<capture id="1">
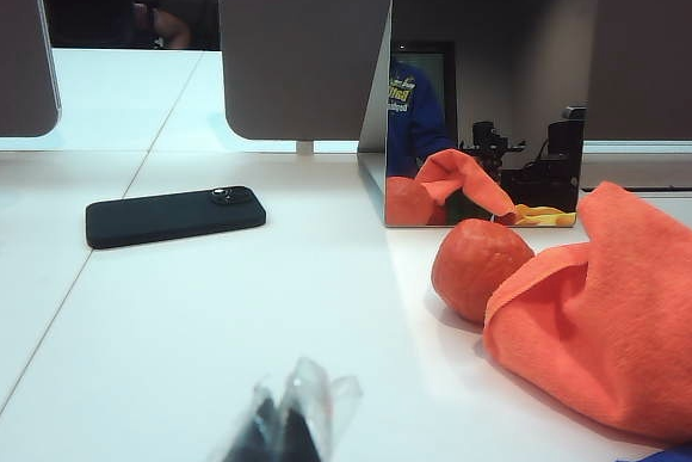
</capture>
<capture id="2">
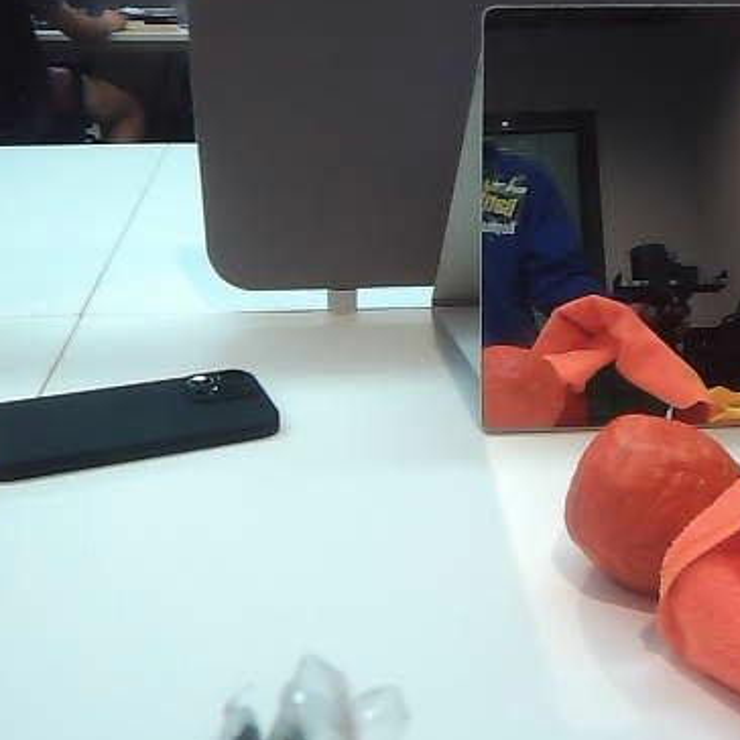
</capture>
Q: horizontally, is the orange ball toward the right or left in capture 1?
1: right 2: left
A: 1
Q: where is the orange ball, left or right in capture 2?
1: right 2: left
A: 1
